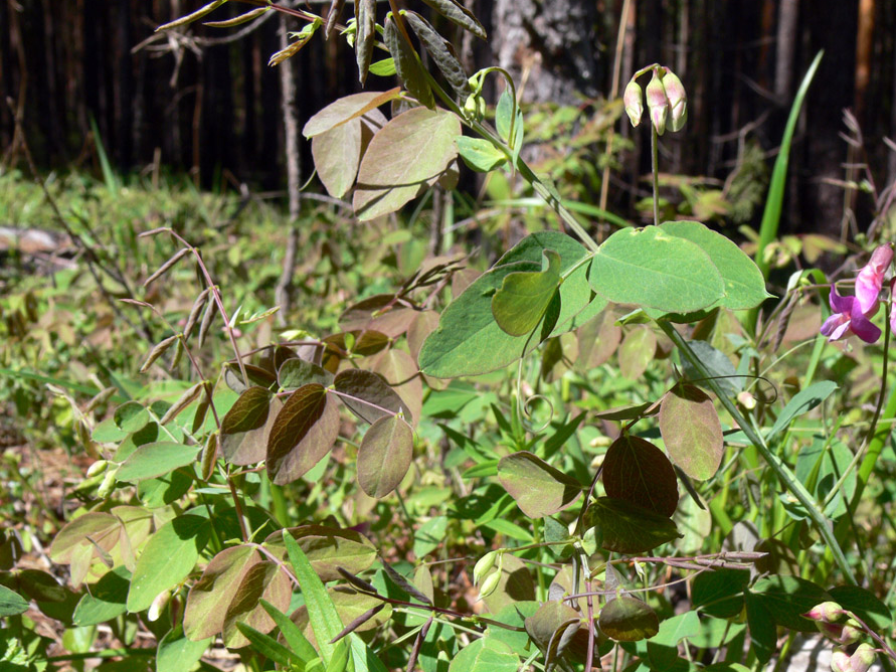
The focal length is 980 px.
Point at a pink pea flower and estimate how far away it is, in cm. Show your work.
Location: (873, 278)
Opposite edges: (861, 311), (885, 243)
Size in the image = √((885 - 861)² + (311 - 243)²) = 72 px
Actual size ≈ 1.8 cm
Distance = focal length · actual size / size in the image = 980 · 1.8 / 72 = 24.5 cm
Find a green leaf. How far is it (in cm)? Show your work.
Location: (314, 600)
Opposite edges: (286, 530), (333, 656)
Size in the image = √((333 - 286)² + (656 - 530)²) = 134 px
Actual size ≈ 3.3 cm
Distance = focal length · actual size / size in the image = 980 · 3.3 / 134 = 24.1 cm
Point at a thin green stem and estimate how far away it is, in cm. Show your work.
Location: (655, 175)
Opposite edges: (652, 126), (656, 224)
Size in the image = √((656 - 652)² + (224 - 126)²) = 98 px
Actual size ≈ 2.3 cm
Distance = focal length · actual size / size in the image = 980 · 2.3 / 98 = 23.0 cm
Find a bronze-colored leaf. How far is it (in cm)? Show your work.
Location: (302, 434)
Opposite edges: (276, 484), (325, 388)
Size in the image = √((325 - 276)² + (484 - 388)²) = 108 px
Actual size ≈ 2.8 cm
Distance = focal length · actual size / size in the image = 980 · 2.8 / 108 = 25.4 cm
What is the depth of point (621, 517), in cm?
24.7
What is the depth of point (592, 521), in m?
0.249
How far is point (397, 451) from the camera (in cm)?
25.9
